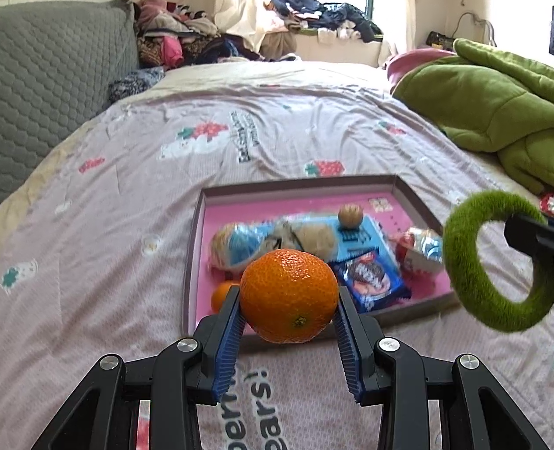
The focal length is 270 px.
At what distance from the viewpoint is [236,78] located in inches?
41.34

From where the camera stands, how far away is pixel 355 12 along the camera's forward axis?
6.972 feet

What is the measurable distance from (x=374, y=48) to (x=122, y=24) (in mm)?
2431

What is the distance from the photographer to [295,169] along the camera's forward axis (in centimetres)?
45.7

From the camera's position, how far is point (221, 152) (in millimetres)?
491

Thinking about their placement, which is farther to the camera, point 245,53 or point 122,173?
point 245,53

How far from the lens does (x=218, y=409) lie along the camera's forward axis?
178mm

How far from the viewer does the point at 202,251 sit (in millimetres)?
311

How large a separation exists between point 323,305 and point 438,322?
0.683 ft

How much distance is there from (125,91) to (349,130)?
101.8 cm

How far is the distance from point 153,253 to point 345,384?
0.829ft

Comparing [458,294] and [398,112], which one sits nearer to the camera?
[458,294]

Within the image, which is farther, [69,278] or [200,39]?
[200,39]

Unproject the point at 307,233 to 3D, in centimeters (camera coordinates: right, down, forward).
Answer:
(3.0, 0.8, 26.5)

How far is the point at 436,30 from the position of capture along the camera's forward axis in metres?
2.091

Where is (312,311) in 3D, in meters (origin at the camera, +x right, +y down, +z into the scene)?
(0.013, 0.032, 0.096)

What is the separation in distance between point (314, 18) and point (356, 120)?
2430 millimetres

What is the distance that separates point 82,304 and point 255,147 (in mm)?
399

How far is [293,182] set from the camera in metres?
0.382

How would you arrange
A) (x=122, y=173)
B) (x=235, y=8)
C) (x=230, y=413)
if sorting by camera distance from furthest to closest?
(x=235, y=8) > (x=122, y=173) > (x=230, y=413)

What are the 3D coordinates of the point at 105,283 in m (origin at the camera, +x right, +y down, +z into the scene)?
(-0.199, 0.067, 0.263)

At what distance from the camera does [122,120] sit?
650mm

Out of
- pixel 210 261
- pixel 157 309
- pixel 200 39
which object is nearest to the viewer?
pixel 157 309
